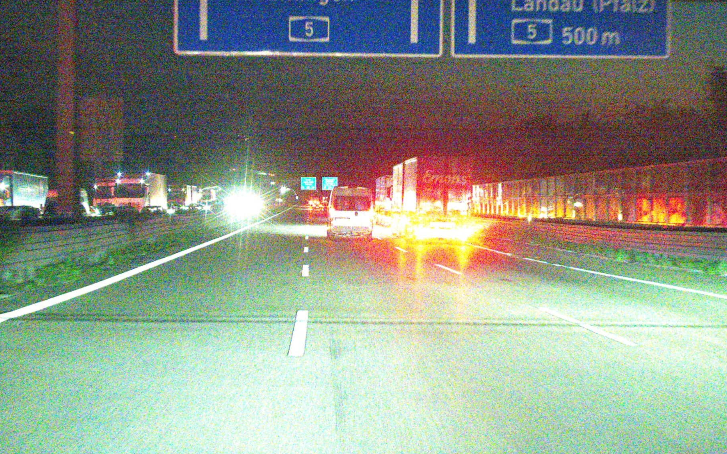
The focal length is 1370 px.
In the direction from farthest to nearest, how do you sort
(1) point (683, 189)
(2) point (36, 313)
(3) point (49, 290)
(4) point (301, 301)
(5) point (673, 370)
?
1. (1) point (683, 189)
2. (3) point (49, 290)
3. (4) point (301, 301)
4. (2) point (36, 313)
5. (5) point (673, 370)

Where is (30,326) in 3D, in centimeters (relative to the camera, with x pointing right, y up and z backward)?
(-400, -119, -1648)

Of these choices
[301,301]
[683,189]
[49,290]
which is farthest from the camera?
[683,189]

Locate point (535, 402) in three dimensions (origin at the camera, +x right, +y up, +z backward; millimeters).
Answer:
(1314, -1332, -10485)

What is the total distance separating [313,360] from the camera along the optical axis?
13.2m

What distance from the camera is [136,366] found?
12.7 meters

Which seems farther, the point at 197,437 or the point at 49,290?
the point at 49,290

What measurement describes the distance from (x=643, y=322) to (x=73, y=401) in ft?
32.5

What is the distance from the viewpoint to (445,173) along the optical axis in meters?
61.4

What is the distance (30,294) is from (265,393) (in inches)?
490

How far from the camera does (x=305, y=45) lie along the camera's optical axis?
35869 mm

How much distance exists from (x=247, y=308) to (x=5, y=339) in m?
5.28

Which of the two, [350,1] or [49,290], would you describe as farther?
[350,1]

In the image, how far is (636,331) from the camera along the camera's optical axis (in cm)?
1673

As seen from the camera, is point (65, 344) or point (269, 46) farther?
point (269, 46)

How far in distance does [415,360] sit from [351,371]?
3.79 feet

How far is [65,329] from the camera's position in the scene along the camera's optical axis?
16276mm

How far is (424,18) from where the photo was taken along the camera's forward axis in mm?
35875

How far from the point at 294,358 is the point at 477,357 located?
182 cm

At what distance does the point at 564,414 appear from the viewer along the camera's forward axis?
392 inches

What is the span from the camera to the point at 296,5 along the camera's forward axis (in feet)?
117

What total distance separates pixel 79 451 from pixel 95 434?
555 millimetres

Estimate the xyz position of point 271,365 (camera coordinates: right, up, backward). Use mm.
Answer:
(-866, -1295, -12886)
